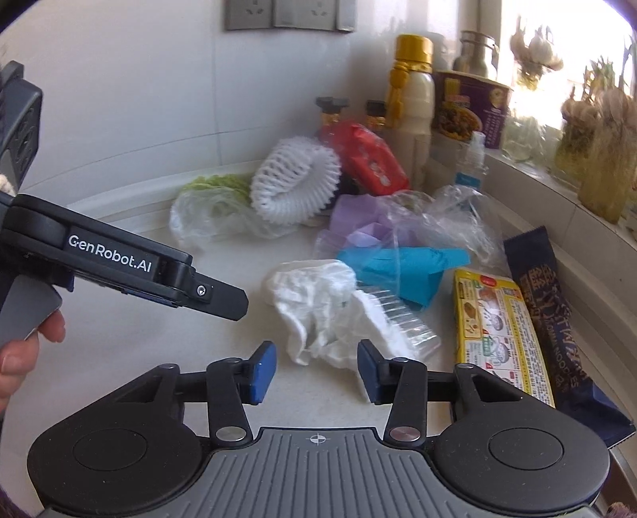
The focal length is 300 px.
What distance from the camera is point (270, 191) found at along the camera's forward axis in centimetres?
28.9

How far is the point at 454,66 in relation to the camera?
322 millimetres

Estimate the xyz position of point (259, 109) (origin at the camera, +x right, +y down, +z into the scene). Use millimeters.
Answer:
(-80, -217, 331)

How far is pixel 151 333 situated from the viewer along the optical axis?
215 mm

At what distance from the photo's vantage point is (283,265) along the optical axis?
21.2 centimetres

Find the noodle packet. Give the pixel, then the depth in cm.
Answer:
(557,330), 17.6 cm

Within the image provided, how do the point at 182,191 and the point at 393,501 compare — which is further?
the point at 182,191

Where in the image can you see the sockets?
[287,15]

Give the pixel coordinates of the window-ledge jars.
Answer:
(597, 159)

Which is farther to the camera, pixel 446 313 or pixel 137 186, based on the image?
pixel 137 186

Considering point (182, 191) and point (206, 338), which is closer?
point (206, 338)

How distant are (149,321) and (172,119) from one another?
250mm

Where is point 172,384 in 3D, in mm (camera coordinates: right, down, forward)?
(-42, 30, 71)

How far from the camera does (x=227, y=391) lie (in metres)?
0.072

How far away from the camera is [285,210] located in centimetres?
30.1

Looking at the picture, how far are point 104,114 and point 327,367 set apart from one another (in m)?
0.389

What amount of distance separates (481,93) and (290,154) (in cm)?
26.8

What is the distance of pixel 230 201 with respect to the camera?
310mm

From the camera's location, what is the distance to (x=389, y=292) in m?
0.216

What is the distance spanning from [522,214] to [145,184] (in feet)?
1.546

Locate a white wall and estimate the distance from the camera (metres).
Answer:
(159, 99), 0.274 metres
